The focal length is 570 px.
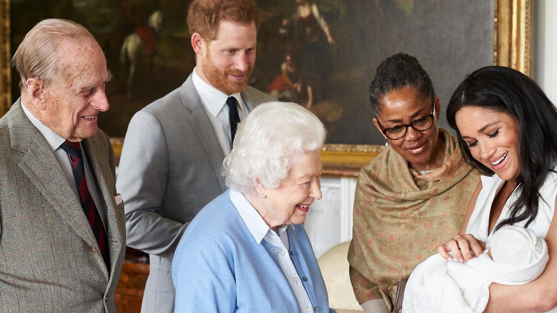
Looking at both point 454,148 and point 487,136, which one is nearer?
point 487,136

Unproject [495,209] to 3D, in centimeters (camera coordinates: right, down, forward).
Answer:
(94, 23, 248)

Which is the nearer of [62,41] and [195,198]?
[62,41]

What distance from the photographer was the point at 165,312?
292cm

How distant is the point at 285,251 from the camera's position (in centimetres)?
235

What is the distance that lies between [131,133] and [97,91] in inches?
30.0

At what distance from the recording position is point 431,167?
2.99 m

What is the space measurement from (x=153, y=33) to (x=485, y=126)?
369 cm

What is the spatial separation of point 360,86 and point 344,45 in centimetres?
35

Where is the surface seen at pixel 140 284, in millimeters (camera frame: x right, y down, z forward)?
(-1259, 1171, 5230)

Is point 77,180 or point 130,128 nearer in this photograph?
point 77,180

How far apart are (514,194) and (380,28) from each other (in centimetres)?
232

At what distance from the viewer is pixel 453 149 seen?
2.94 m

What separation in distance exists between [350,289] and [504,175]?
87.9 inches

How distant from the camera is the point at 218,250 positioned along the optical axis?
82.5 inches

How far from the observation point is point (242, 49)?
3.21 metres

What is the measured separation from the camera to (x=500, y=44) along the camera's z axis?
3977 mm

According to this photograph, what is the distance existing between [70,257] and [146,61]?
340 centimetres

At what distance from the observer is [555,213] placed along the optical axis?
6.76ft

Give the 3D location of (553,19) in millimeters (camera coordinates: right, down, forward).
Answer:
(1900, -949, 3971)

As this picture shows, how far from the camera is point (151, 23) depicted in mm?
5207
